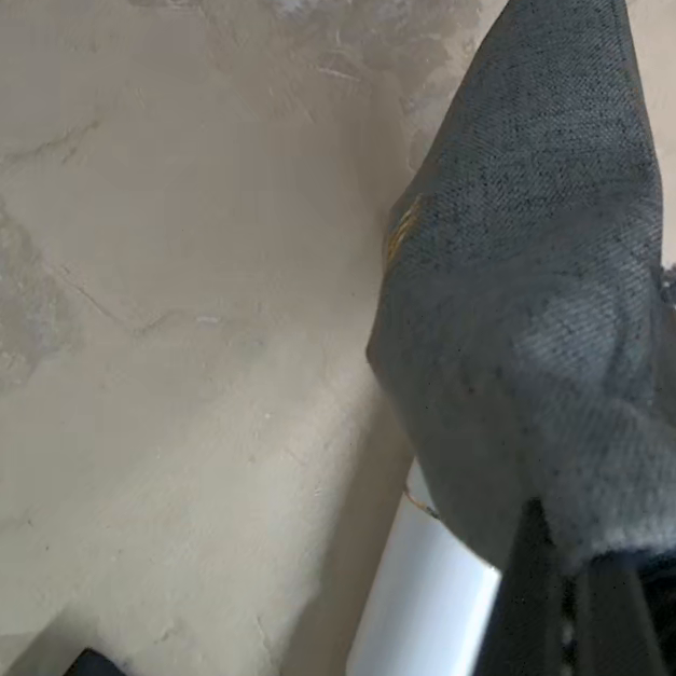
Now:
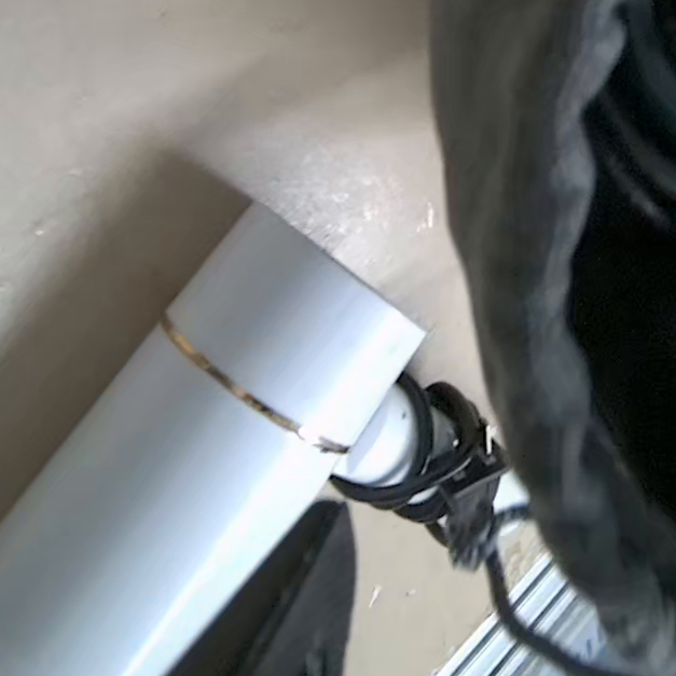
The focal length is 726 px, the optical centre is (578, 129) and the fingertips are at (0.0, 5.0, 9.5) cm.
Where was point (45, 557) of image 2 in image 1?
[374, 648]
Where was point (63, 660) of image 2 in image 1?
out of view
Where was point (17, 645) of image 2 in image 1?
out of view
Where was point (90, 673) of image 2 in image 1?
out of view
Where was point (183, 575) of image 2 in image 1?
[450, 649]
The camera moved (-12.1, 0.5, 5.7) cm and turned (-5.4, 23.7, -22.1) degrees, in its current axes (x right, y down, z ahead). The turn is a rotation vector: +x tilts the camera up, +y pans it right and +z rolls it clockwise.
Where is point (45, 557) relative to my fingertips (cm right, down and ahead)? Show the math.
Match in image 1: (374, 648)
Lens distortion: small, but non-square pixels can throw off triangulation
Depth ≈ 17.3 cm
Right of the camera ≈ -12.7 cm
Down from the camera ≈ 9.6 cm
Offset = (right, down, depth) - fingertips = (-12.7, 9.6, 17.3) - (0.0, 5.0, 9.5) = (-12.7, 4.6, 7.8) cm
Between the fingers? no
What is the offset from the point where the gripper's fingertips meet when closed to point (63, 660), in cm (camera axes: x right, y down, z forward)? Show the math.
Match in image 1: out of view, so can't triangulate
Depth ≈ 17.2 cm
Right of the camera ≈ -12.2 cm
Down from the camera ≈ 11.8 cm
Offset = (right, down, depth) - fingertips = (-12.2, 11.8, 17.2) - (0.0, 5.0, 9.5) = (-12.2, 6.8, 7.7) cm
Between the fingers? no
